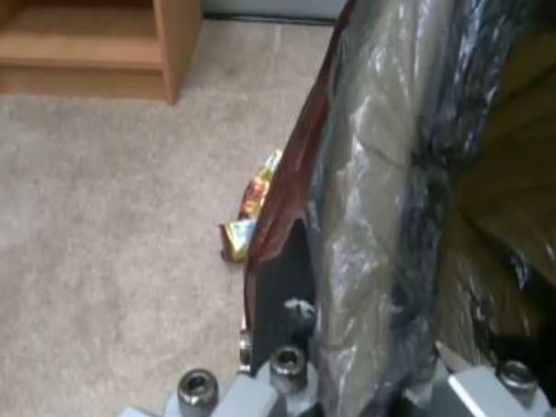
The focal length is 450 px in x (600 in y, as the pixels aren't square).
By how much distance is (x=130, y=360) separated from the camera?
0.540 m

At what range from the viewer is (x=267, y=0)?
3.630 feet

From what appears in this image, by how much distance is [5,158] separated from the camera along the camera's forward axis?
2.569 ft

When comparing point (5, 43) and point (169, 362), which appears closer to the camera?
point (169, 362)

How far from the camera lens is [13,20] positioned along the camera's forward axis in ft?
3.129

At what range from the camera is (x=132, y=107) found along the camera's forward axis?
891 millimetres

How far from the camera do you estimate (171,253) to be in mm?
650

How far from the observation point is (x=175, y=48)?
35.57 inches

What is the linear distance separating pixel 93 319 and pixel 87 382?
75 mm

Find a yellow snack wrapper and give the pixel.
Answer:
(248, 212)

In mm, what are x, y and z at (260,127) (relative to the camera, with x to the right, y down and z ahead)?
(-32, -112, 853)

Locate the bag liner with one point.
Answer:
[375,185]

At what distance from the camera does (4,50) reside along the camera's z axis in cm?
87.8

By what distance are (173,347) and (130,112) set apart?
0.449m

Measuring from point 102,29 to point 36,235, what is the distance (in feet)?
1.330

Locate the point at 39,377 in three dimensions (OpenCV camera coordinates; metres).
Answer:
(-0.285, 0.152, 0.523)

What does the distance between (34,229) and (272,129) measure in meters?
0.422

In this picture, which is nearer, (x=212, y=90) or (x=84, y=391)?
(x=84, y=391)

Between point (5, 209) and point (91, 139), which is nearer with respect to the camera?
point (5, 209)
